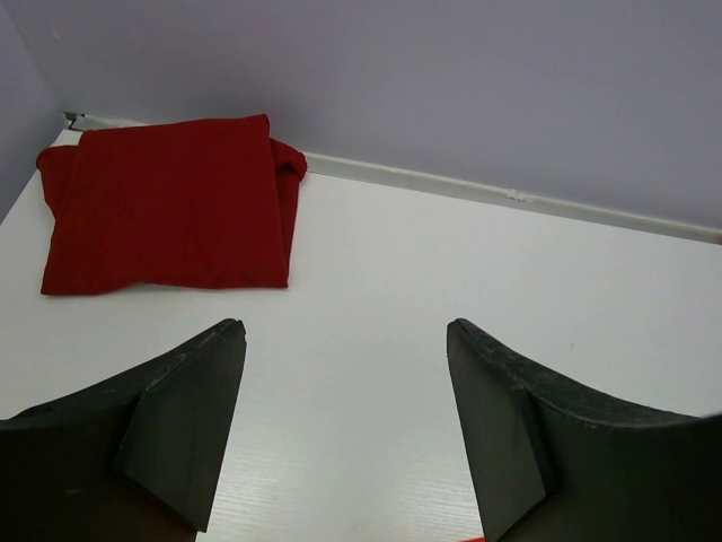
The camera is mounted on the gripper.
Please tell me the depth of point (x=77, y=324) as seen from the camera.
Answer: It's about 42.4 cm away.
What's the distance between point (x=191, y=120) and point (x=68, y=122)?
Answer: roughly 17.1 cm
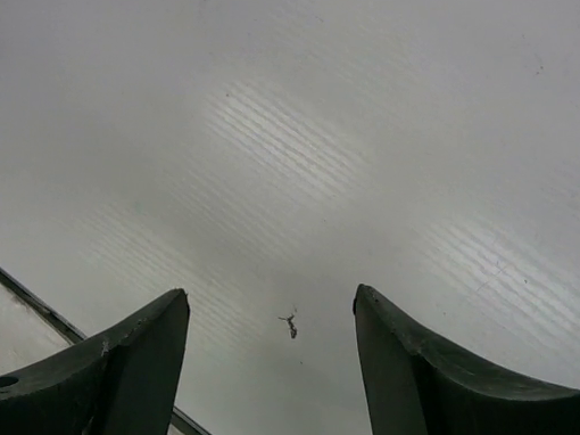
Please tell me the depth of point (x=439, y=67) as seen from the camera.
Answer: It's about 23.1 cm away.
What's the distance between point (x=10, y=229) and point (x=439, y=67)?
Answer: roughly 24.7 cm
